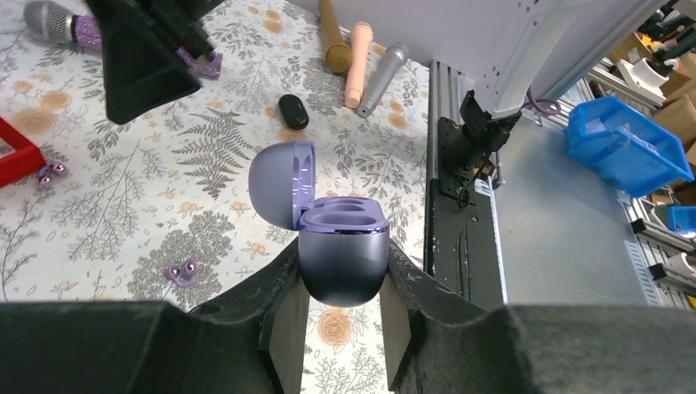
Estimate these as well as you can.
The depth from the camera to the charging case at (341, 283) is 3.9in.
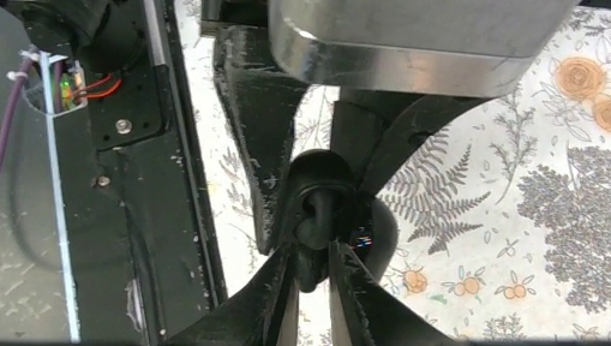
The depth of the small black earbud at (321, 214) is 6.9in.
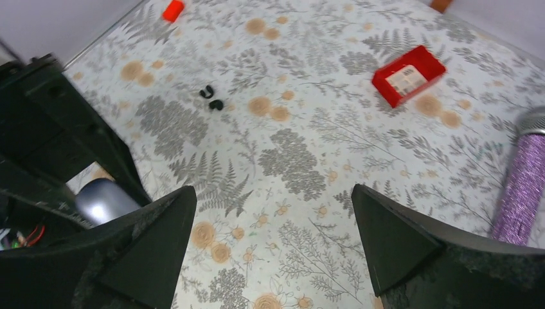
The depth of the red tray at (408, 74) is 19.1in.
